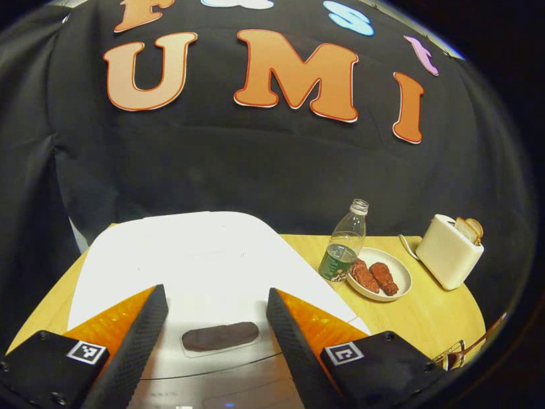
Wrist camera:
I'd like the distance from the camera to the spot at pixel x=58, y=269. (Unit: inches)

18.7 in

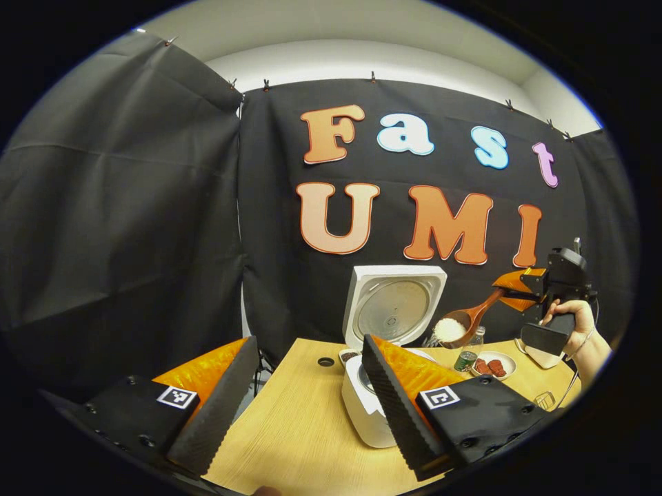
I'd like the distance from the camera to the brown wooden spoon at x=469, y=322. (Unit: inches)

12.5 in

